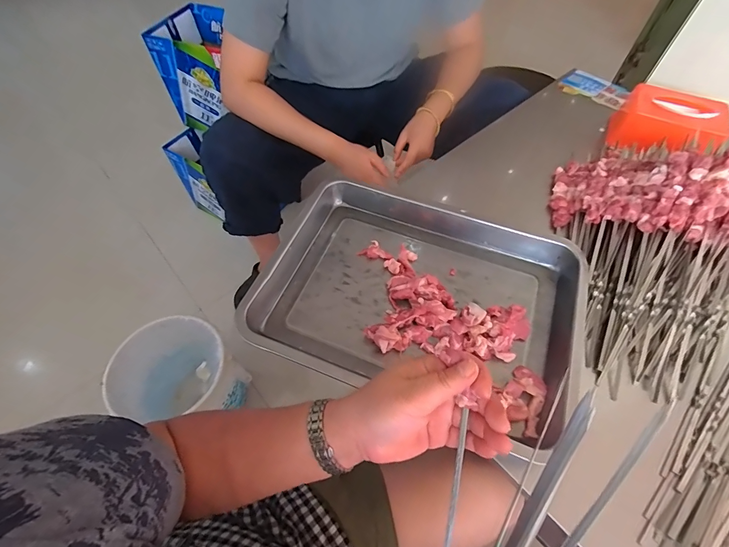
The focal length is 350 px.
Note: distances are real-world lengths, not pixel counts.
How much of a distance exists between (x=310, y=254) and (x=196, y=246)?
3.721 ft

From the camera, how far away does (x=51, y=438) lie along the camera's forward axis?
222mm

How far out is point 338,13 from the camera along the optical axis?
0.709 metres

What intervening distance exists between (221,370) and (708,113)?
38.81 inches

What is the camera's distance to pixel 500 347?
418 millimetres

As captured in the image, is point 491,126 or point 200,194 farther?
point 200,194

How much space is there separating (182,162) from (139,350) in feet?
2.012

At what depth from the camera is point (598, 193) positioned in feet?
1.696

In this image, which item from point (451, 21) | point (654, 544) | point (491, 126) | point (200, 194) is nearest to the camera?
point (654, 544)

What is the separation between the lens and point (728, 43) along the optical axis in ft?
2.044

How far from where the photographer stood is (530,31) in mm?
1908

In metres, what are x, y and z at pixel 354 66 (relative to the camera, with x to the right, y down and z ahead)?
(-0.022, -0.484, 0.816)

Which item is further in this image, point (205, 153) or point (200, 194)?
point (200, 194)

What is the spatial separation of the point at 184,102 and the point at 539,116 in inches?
38.40

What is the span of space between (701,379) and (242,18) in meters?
0.889

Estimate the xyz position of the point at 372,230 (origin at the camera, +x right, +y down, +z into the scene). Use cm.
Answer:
(1.1, -6.5, 52.2)

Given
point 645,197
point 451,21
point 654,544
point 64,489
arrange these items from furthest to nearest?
1. point 451,21
2. point 645,197
3. point 654,544
4. point 64,489

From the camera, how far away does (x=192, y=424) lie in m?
0.324

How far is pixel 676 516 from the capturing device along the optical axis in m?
0.339

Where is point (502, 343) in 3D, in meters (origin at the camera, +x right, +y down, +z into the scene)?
(0.163, 0.082, 0.414)

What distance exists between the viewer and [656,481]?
0.358 metres

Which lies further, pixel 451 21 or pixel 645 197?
pixel 451 21

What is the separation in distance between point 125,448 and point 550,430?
1.272ft
